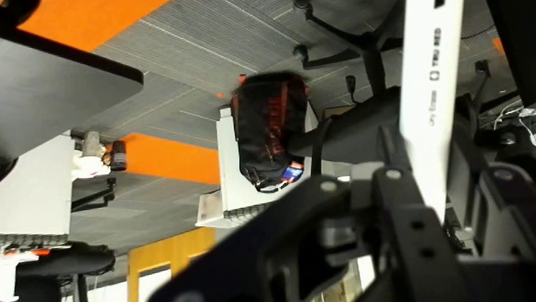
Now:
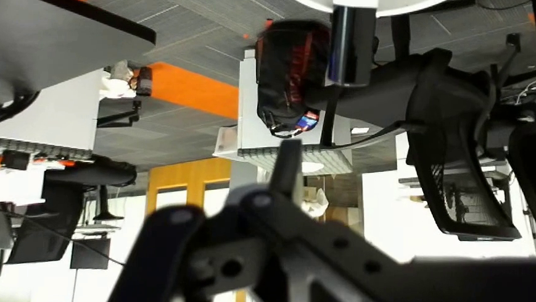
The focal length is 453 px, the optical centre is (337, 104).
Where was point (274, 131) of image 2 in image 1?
[259, 187]
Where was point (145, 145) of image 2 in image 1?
[122, 225]
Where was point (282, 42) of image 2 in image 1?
[258, 95]
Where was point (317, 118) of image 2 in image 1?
[302, 167]
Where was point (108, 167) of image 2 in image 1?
[85, 252]
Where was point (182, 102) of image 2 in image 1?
[159, 173]
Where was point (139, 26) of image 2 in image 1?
[126, 68]
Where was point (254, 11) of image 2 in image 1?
[226, 68]
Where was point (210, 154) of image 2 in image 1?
[193, 225]
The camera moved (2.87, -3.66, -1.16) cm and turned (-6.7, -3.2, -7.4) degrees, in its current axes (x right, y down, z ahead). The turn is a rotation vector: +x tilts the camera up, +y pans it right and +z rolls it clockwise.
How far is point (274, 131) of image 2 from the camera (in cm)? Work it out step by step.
Same point in image 1: (259, 187)
Lens distortion: small
With the camera's turn undone = (259, 187) rotated by (6.7, 3.2, 7.4) degrees = (279, 124)
Parallax in y = 124 - 131 = -7 px, too small to triangulate
Depth ~ 223.2 cm
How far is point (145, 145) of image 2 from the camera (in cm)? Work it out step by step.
Same point in image 1: (122, 225)
Lens distortion: small
With the camera's turn undone = (122, 225) rotated by (6.7, 3.2, 7.4) degrees = (146, 142)
Parallax in y = 142 - 145 = -3 px, too small to triangulate
Depth ~ 515.4 cm
